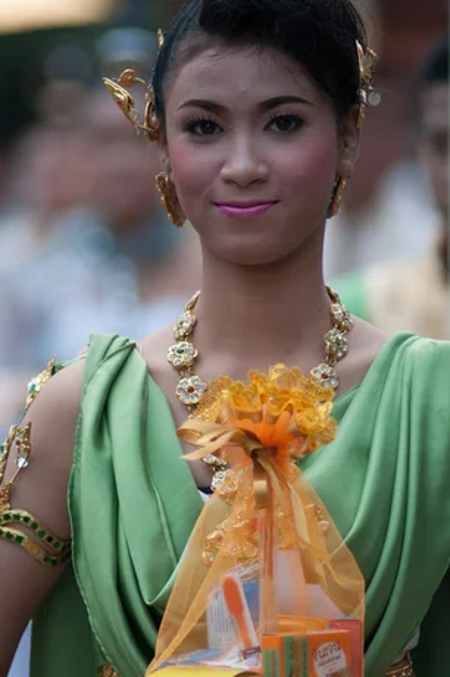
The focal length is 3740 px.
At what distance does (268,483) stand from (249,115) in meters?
0.83

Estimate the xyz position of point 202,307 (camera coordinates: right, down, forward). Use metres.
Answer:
(-0.04, -0.05, 6.29)

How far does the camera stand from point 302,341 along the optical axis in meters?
6.17

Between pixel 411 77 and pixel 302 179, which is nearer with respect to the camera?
pixel 302 179

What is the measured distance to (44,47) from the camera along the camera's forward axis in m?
19.6

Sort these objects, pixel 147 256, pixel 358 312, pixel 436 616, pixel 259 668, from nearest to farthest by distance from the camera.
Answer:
pixel 259 668, pixel 436 616, pixel 358 312, pixel 147 256

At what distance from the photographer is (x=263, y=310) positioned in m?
6.13

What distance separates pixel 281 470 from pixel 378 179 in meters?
10.2

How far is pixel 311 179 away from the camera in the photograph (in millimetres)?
5870

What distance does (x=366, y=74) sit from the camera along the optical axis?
6146 mm

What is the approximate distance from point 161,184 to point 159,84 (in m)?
0.17

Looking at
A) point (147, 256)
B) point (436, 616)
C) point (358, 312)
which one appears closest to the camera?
point (436, 616)

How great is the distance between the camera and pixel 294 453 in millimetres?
5257

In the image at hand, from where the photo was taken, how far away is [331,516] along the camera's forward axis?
577 cm

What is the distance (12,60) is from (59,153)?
160 inches

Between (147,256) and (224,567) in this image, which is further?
(147,256)

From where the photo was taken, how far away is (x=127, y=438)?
598cm

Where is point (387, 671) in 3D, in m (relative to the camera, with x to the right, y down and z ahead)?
(0.26, 0.53, 5.94)

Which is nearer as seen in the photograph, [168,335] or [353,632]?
[353,632]

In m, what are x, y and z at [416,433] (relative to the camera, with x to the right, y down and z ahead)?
(0.30, 0.15, 5.88)

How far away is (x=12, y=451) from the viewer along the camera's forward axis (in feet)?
20.2

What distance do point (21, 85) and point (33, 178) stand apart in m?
2.94

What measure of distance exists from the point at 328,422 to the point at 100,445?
2.77ft
